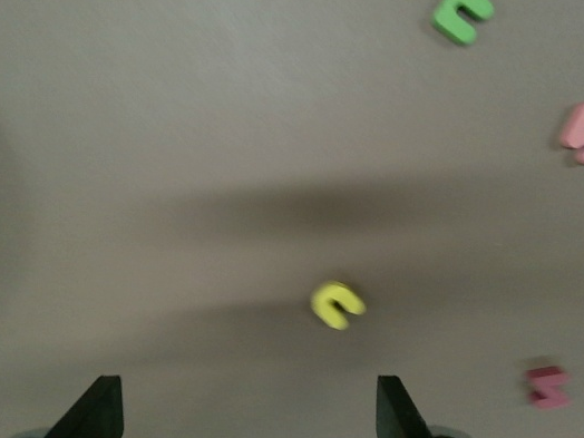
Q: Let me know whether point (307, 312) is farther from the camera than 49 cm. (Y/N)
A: N
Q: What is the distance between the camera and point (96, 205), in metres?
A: The camera is 0.247 m from point (96, 205).
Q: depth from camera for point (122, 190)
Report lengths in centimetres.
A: 24.6 cm or so.
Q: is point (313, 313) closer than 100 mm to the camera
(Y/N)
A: N
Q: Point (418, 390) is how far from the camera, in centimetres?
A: It's about 27.9 cm away.
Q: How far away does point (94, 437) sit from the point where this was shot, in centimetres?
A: About 12.6 cm from the camera.
